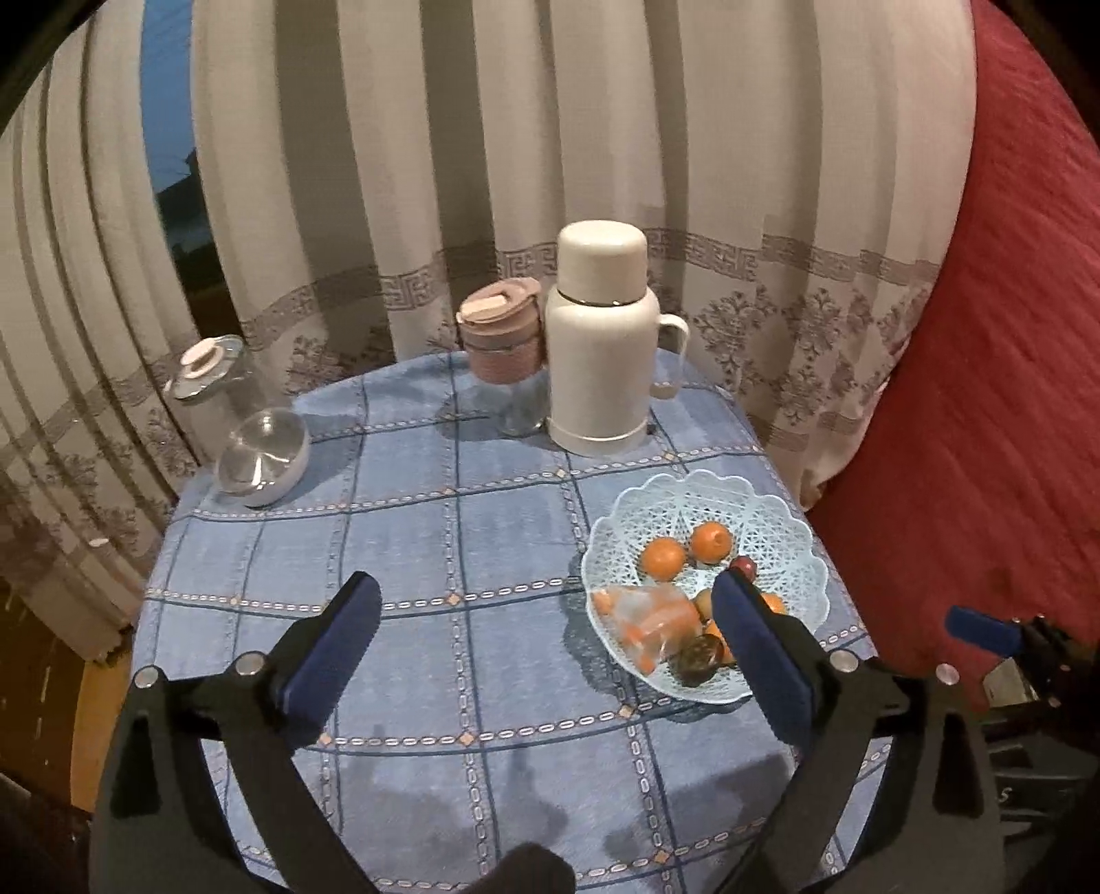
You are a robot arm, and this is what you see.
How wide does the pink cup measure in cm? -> 8.2
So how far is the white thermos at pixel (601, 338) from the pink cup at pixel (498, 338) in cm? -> 10.0
